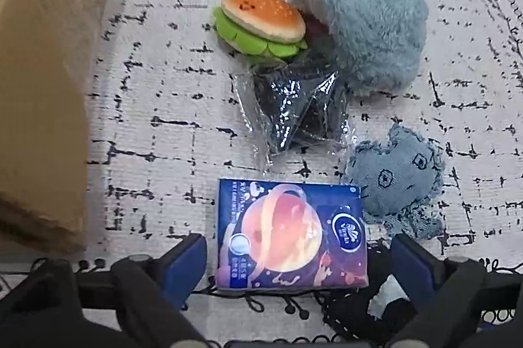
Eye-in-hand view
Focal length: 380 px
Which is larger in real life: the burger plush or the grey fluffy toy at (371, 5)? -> The grey fluffy toy
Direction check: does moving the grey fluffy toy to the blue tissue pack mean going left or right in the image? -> Left
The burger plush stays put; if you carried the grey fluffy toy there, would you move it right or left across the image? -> Left
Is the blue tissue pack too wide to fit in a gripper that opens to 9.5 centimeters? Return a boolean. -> False
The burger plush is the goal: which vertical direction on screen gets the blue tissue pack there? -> Up
